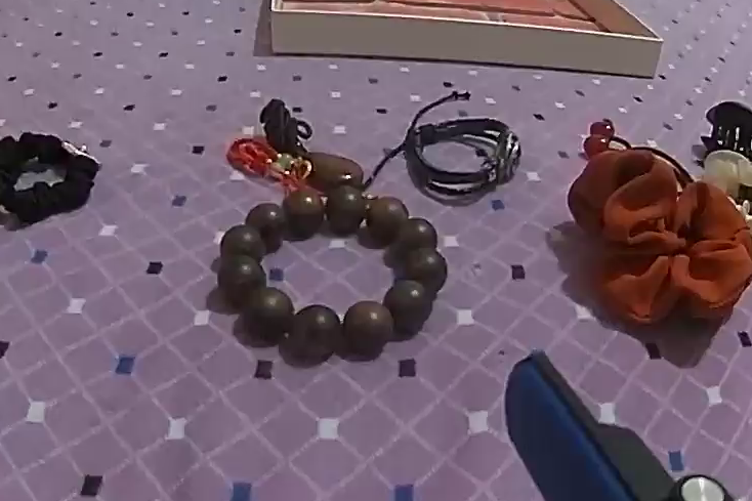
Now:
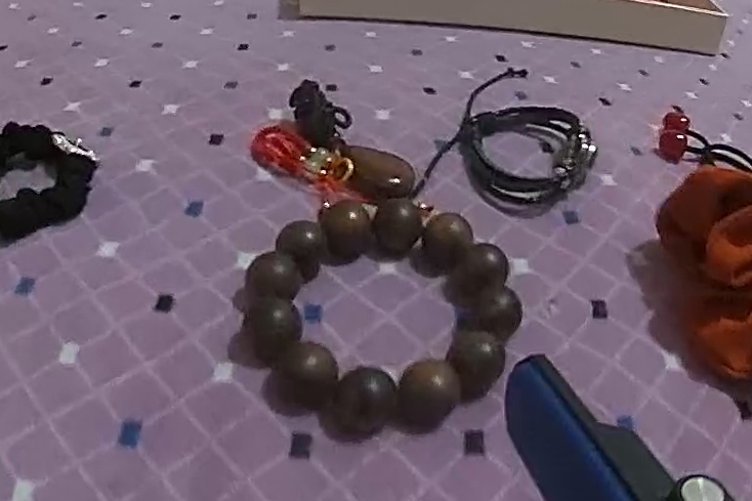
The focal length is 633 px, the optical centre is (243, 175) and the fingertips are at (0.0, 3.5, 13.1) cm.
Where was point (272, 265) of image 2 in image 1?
[241, 234]
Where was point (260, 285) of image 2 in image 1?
[231, 248]
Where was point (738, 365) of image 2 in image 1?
[641, 311]
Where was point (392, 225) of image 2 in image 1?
[341, 207]
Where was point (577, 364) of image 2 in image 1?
[496, 310]
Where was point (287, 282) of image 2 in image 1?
[253, 247]
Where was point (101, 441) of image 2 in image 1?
[101, 370]
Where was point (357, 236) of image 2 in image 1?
[312, 217]
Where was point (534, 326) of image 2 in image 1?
[459, 284]
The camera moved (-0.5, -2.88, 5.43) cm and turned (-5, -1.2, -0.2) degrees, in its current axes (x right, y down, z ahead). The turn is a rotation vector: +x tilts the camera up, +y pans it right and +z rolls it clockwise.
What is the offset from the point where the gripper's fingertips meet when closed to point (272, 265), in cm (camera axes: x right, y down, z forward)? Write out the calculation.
In image 1: (241, 234)
Lens distortion: small
Corrected for the turn = (241, 234) rotated by (5, 1.2, 0.2) degrees = (254, 179)
Disparity in y = 179 - 265 = -86 px
Pixels from centre = 179 - 175 = 4 px
Depth = (focal length * move down - pixels from centre * move ahead) / disparity = (633 * (-2.88) - 4 * 5.43) / (-86) = (-1823.04 - 21.72) / (-86) = -1844.76 / (-86) = 21.5 cm
Right of the camera = (x - centre x) * depth / focal length = (272 - 243) * 21.5 / 633 = 1.0 cm
Down from the camera = (y - centre y) * depth / focal length = (265 - 175) * 21.5 / 633 = 3.1 cm
From the fingertips = (right, down, depth) - fingertips = (1.0, 3.1, 21.5) - (0.0, 3.5, 13.1) = (1.0, -0.4, 8.4) cm
Would the fingertips close on that exact spot? no
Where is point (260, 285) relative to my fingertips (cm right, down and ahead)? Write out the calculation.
In image 1: (231, 248)
Lens distortion: small
Corrected for the turn = (231, 248) rotated by (5, 1.2, 0.2) degrees = (244, 192)
Disparity in y = 192 - 285 = -93 px
Pixels from centre = 192 - 175 = 17 px
Depth = (focal length * move down - pixels from centre * move ahead) / disparity = (633 * (-2.88) - 17 * 5.43) / (-93) = (-1823.04 - 92.31) / (-93) = -1915.35 / (-93) = 20.6 cm
Right of the camera = (x - centre x) * depth / focal length = (260 - 243) * 20.6 / 633 = 0.6 cm
Down from the camera = (y - centre y) * depth / focal length = (285 - 175) * 20.6 / 633 = 3.6 cm
From the fingertips = (right, down, depth) - fingertips = (0.6, 3.6, 20.6) - (0.0, 3.5, 13.1) = (0.6, 0.1, 7.5) cm
Would the fingertips close on that exact spot? no
